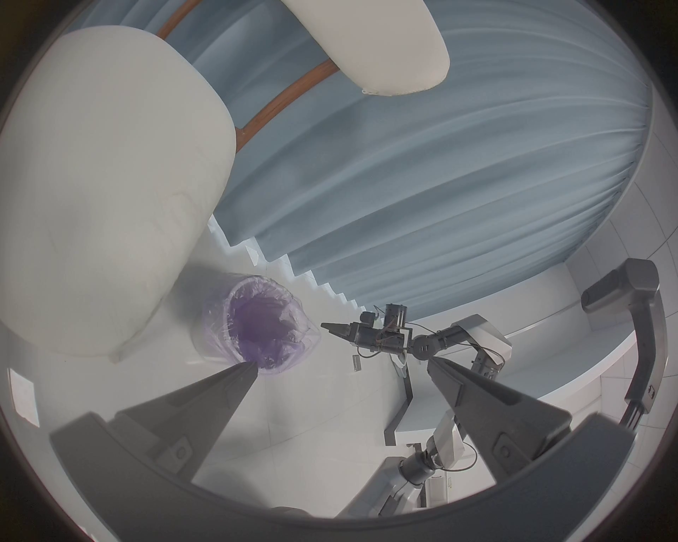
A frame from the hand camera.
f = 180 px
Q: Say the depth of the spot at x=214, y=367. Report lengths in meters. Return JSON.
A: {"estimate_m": 0.442}
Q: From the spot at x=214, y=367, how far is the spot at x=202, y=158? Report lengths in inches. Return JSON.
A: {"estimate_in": 21.8}
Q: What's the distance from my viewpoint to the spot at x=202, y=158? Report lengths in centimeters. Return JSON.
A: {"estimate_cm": 14.1}
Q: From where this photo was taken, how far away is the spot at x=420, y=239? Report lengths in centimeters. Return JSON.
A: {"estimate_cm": 85.1}
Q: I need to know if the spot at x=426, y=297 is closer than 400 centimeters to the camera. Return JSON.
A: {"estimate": true}
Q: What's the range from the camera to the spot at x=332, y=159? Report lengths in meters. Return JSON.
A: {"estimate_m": 0.425}
